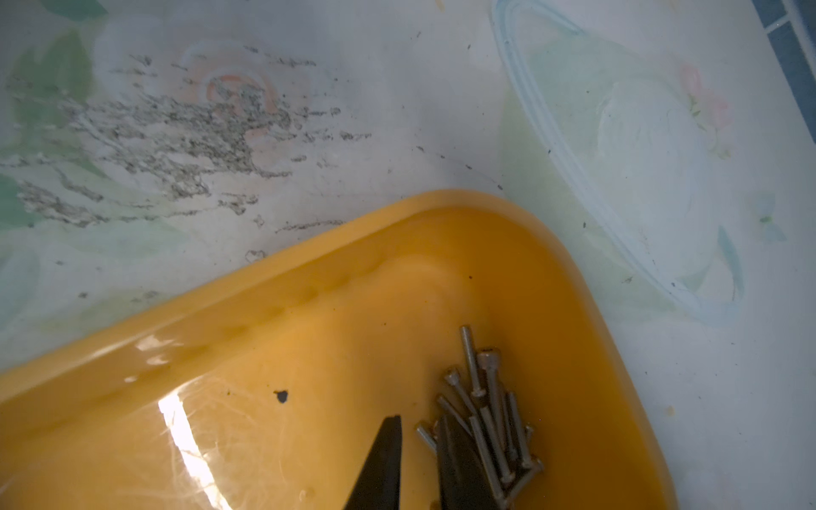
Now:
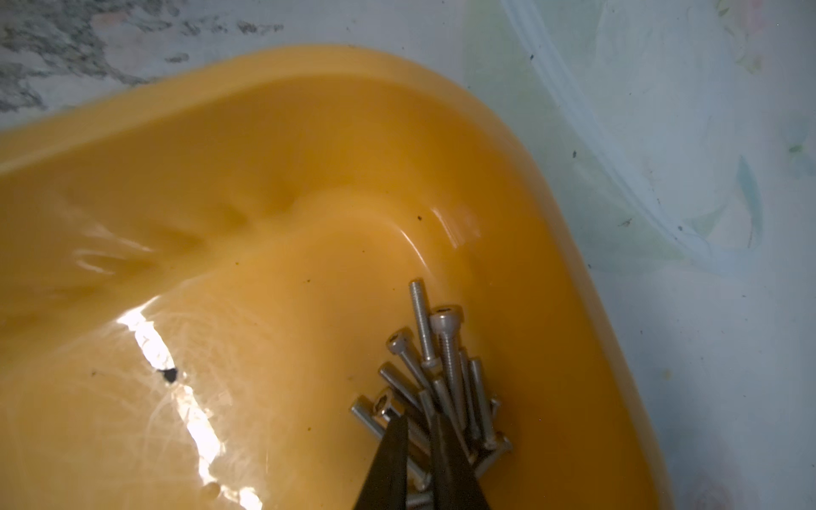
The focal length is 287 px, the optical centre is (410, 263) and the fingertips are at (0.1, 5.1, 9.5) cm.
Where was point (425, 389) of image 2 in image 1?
[473, 415]
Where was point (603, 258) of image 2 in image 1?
[611, 309]
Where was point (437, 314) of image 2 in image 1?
[482, 353]
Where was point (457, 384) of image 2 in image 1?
[498, 412]
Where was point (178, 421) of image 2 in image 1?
[285, 435]
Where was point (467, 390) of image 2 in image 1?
[506, 418]
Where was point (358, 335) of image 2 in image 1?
[420, 368]
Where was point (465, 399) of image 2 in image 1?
[504, 425]
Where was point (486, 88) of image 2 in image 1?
[515, 175]
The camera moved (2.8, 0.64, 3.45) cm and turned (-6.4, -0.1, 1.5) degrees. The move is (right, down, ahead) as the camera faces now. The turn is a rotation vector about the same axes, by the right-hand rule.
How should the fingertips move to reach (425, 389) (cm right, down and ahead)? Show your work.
Same point in image 1: (473, 415)
Lens distortion: small
Corrected for the turn = (473, 415) rotated by (6.4, 0.1, -1.5) degrees = (474, 375)
Shift in x = 474 - 425 = 49 px
Pixels from centre = 474 - 410 = 64 px
Depth = (focal length × move right - pixels from centre × move ahead) / shift = (287 × 2.8 - 64 × 3.45) / 49 = (803.6 - 220.8) / 49 = 582.8 / 49 = 11.9 cm
Right of the camera ≈ 0.6 cm
Down from the camera ≈ 4.9 cm
Offset = (right, down, depth) - fingertips = (0.6, 4.9, 11.9) - (0.1, 5.1, 9.5) = (0.5, -0.2, 2.4) cm
Between the fingers? no
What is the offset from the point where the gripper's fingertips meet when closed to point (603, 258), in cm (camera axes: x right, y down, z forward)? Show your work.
Same point in image 1: (611, 309)
Lens distortion: small, but non-square pixels can throw off triangulation
Estimated depth ≈ 15.6 cm
Right of the camera = (x - centre x) × depth / focal length = (603 - 410) × 15.6 / 287 = 10.5 cm
Down from the camera = (y - centre y) × depth / focal length = (258 - 263) × 15.6 / 287 = -0.3 cm
Offset = (right, down, depth) - fingertips = (10.5, -0.3, 15.6) - (0.1, 5.1, 9.5) = (10.4, -5.4, 6.1) cm
Between the fingers? no
